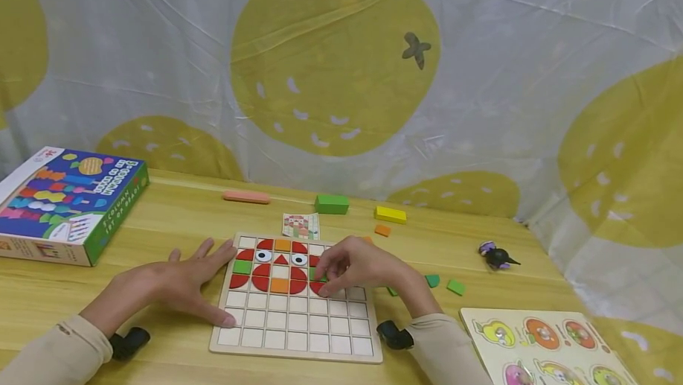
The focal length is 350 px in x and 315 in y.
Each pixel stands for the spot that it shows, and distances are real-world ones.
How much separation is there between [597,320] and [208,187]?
2.363 ft

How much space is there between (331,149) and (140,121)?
1.160 feet

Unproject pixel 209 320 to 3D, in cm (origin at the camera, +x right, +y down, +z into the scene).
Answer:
(-16.8, 18.0, 42.8)

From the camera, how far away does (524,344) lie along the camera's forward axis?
0.542 meters

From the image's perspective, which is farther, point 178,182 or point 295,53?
point 178,182

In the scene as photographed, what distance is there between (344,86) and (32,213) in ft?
1.655

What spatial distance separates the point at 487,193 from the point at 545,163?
0.118 meters

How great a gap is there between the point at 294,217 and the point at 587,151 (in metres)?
0.543

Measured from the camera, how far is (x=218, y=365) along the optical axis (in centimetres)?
40.5

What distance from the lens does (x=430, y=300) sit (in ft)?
1.447

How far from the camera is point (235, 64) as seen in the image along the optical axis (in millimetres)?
550

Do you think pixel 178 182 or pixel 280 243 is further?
pixel 178 182

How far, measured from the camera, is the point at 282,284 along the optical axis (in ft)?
1.696

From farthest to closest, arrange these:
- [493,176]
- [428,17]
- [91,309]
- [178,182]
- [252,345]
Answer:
[493,176] → [178,182] → [428,17] → [252,345] → [91,309]

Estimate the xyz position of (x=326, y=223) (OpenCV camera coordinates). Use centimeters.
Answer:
(-3.0, 6.6, 67.9)

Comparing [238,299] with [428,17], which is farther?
[428,17]

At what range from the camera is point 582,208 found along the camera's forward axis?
710mm

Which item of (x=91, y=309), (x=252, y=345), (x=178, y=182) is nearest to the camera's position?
(x=91, y=309)

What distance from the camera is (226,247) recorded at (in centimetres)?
55.0

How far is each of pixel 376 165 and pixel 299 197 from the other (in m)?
0.169

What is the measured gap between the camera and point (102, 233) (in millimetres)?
475

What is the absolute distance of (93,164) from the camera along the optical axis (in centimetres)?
55.9

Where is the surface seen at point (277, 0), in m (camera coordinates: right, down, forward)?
(-0.091, -0.298, 0.492)
